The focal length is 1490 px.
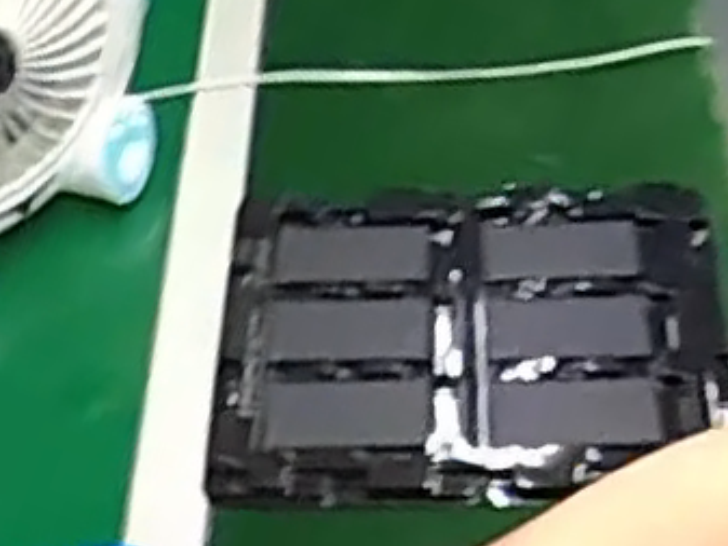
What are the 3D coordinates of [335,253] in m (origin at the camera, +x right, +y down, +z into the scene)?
(-0.017, -0.012, 0.916)

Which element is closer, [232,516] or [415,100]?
[232,516]

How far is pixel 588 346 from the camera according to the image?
0.845 metres

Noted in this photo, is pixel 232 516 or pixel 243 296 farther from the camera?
pixel 243 296

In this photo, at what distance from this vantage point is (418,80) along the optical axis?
3.462 ft

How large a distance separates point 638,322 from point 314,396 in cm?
19.1

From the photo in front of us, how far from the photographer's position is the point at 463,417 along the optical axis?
0.810 m

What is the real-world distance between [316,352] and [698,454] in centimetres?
41.2

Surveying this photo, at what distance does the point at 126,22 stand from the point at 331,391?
27.1 cm

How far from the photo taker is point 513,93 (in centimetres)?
104.5

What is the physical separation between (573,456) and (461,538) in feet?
0.238

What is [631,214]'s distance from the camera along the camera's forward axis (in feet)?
2.994

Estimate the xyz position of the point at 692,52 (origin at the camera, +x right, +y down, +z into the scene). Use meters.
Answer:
(0.228, -0.153, 1.034)

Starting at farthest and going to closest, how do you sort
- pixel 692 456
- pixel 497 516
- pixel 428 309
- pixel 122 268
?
pixel 122 268
pixel 428 309
pixel 497 516
pixel 692 456

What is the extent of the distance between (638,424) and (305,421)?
0.591 ft

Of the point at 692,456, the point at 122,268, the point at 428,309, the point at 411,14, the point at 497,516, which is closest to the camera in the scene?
the point at 692,456

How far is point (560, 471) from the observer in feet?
2.546

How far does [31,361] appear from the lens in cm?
97.4

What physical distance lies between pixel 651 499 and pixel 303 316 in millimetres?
435

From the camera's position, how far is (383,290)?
2.944 ft

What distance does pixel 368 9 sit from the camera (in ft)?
4.560

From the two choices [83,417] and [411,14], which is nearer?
[83,417]

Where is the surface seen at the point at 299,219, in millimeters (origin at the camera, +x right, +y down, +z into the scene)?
(-41, -35, 951)
